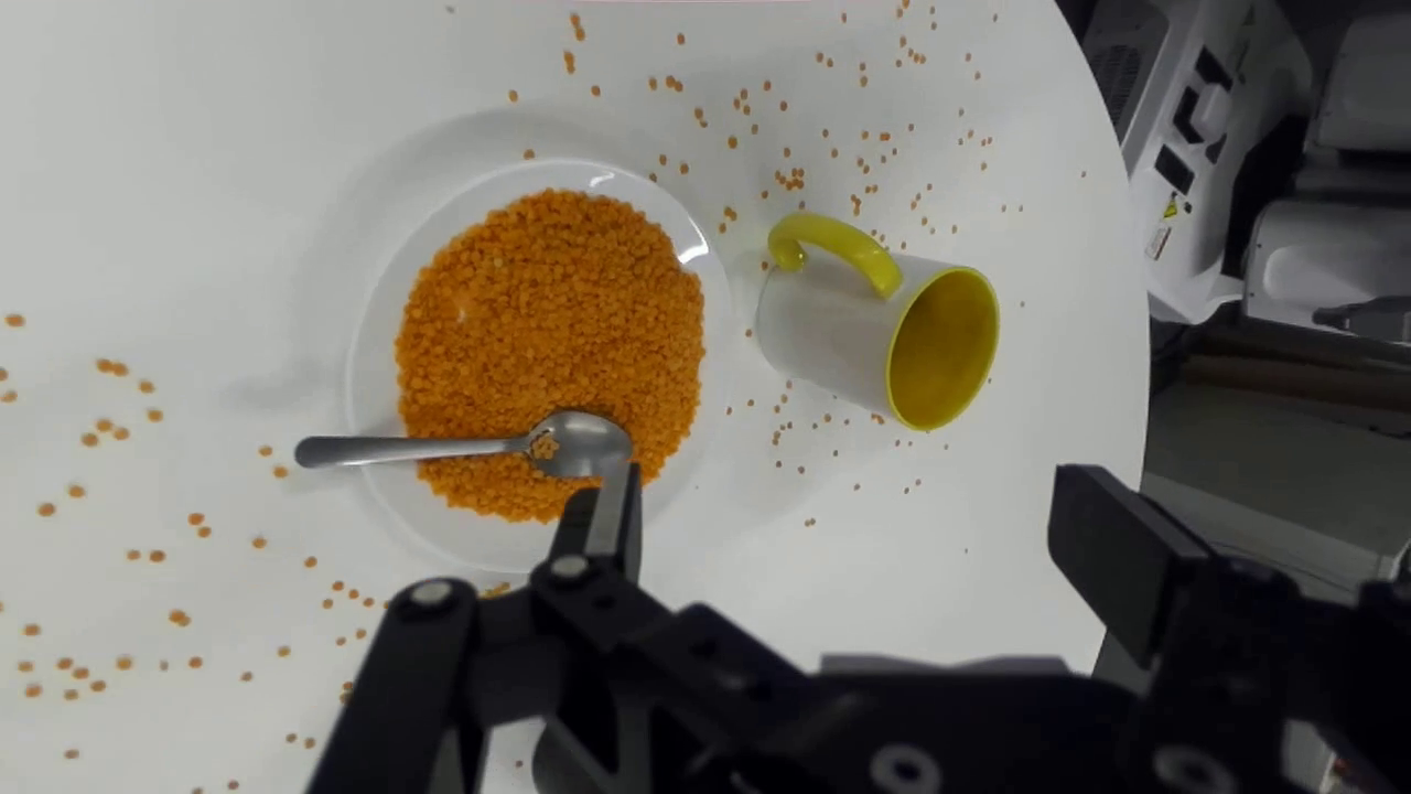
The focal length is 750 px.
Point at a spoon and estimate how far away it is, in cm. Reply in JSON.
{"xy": [575, 439], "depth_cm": 35.1}
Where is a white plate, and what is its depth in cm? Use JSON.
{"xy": [487, 544], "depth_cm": 34.4}
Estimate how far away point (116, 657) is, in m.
0.280
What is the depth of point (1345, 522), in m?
1.797
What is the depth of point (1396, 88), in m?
1.430
